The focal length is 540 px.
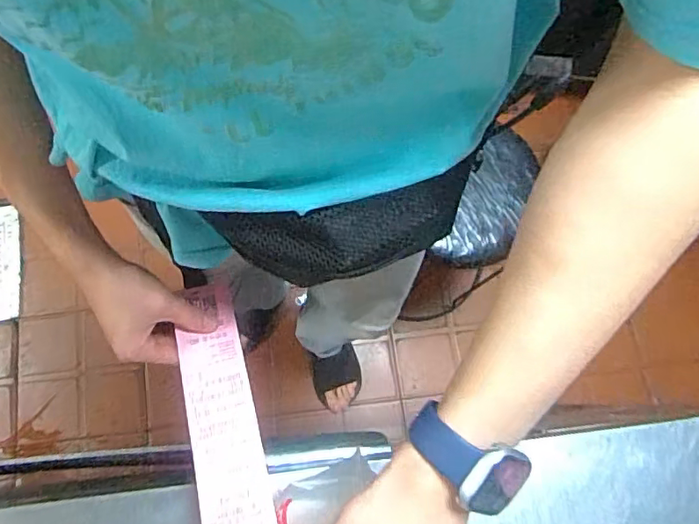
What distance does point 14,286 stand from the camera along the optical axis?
49.92 inches

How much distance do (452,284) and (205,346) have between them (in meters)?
0.966

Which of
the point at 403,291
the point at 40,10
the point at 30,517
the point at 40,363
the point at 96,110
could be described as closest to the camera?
the point at 40,10

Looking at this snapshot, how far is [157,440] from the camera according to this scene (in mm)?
1179

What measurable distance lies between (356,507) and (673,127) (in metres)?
0.240

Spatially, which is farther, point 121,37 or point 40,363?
point 40,363

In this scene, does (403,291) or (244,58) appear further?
(403,291)

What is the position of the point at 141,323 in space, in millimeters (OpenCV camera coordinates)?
(-176, 53, 449)

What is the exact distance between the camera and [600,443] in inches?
21.71

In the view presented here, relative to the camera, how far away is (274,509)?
1.329ft

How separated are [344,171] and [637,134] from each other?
15.5cm

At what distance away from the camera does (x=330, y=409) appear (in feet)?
4.189

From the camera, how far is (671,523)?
0.532 metres

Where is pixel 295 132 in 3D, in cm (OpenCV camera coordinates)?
(-3.0, -7.2, 29.8)

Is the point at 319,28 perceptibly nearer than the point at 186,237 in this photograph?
Yes

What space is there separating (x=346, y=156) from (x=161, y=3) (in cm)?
13.9

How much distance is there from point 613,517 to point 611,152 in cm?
41.6

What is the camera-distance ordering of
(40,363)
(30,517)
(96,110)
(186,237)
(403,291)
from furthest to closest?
(40,363)
(403,291)
(30,517)
(186,237)
(96,110)

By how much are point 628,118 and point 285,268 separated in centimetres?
25.1

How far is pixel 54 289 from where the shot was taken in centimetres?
125.5

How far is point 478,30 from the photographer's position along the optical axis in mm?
240

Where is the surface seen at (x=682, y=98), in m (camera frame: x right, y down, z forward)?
(0.138, -0.068, 0.238)

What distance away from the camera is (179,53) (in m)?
0.238
